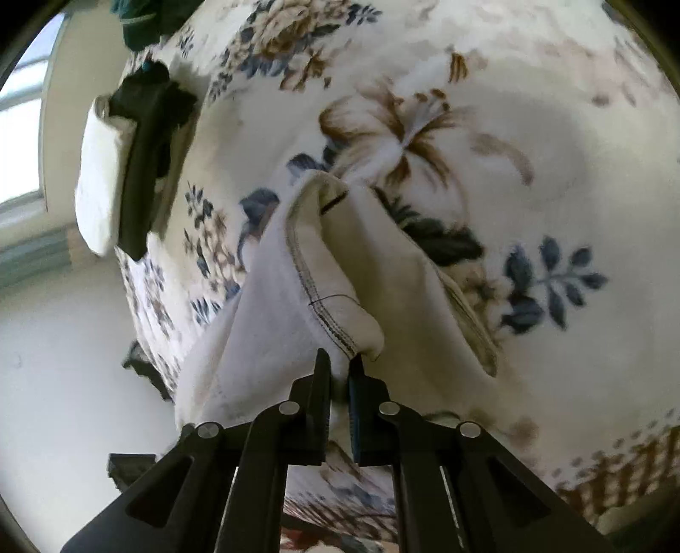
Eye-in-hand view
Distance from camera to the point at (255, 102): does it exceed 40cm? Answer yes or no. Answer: no
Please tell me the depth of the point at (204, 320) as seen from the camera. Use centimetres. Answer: around 34.7cm
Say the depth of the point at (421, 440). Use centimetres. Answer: around 5.9cm
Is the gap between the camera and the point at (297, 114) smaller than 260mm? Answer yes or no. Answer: yes
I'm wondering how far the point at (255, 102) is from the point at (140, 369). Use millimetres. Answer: around 1753mm
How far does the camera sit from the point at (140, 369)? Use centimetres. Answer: around 127.8cm
